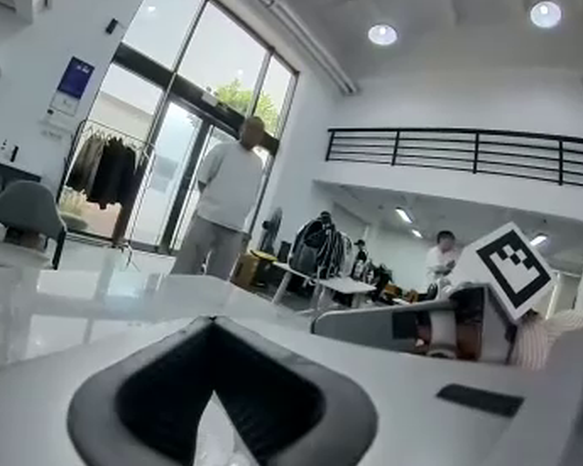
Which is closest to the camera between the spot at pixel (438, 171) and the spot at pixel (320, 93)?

spot at pixel (438, 171)

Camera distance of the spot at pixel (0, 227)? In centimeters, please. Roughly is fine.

144

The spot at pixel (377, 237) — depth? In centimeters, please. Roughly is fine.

769

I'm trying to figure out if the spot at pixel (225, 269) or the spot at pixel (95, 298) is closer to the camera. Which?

spot at pixel (95, 298)

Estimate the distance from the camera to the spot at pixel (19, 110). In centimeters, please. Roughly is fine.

143

